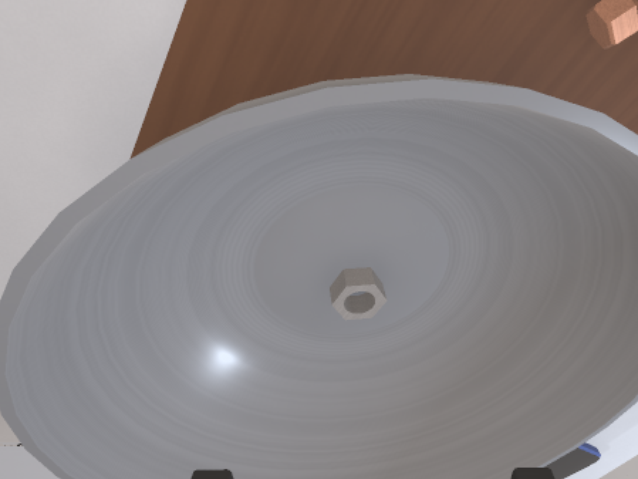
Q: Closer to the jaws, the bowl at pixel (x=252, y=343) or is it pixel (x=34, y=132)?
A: the bowl
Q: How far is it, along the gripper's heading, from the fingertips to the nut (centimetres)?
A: approximately 7.5 cm
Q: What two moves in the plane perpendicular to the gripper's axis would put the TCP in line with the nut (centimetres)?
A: 0.5 cm to the left / 0.3 cm up
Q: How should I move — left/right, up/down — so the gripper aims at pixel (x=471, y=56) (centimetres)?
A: 3.0 cm to the right / 9.7 cm up
